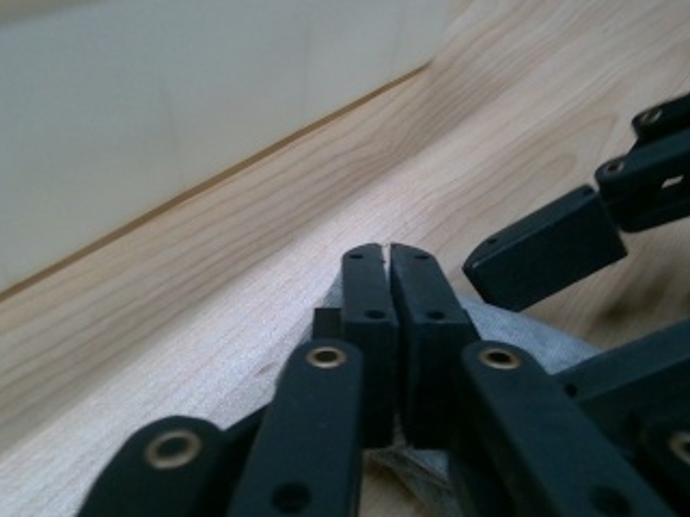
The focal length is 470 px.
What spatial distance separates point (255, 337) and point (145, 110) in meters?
0.070

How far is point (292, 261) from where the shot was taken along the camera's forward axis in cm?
15.0

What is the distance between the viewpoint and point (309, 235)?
15.9cm

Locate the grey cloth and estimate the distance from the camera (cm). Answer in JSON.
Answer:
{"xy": [527, 334], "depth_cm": 9.7}

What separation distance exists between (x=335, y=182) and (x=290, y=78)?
4.0cm

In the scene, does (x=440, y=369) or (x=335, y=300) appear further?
(x=335, y=300)

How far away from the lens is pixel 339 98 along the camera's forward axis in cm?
19.6

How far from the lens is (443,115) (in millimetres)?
216

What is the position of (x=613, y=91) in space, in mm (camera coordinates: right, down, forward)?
(141, -88, 247)

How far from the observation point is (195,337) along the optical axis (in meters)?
0.129

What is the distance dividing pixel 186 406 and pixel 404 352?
0.065m

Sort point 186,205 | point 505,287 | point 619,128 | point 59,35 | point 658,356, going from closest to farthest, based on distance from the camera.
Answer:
point 658,356, point 59,35, point 505,287, point 186,205, point 619,128

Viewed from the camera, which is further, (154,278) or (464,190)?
(464,190)

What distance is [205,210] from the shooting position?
0.532ft

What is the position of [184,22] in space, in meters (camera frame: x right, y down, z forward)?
(-0.042, -0.062, 0.121)

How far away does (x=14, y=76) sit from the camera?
0.322 ft

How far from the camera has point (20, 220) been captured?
119mm

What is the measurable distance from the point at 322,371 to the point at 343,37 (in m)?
0.147
